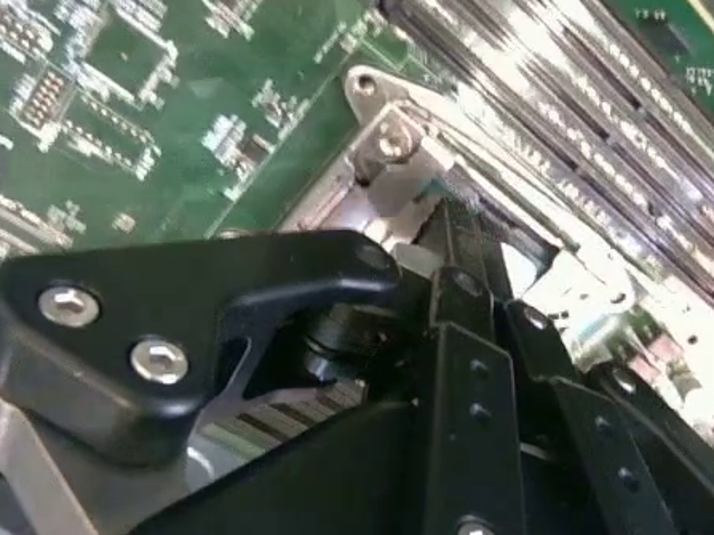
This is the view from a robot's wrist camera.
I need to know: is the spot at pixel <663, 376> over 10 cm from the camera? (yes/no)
Yes
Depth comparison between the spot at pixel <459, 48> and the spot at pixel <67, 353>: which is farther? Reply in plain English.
The spot at pixel <459, 48>.
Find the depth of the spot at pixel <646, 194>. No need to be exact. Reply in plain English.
Depth: 16 cm.
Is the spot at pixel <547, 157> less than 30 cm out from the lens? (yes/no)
Yes
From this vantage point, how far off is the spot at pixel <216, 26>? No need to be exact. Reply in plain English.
That's 14 cm.
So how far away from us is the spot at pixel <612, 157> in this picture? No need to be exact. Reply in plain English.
16 cm or so.
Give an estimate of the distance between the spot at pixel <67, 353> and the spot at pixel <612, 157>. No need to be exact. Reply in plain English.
Best guess: 13 cm.
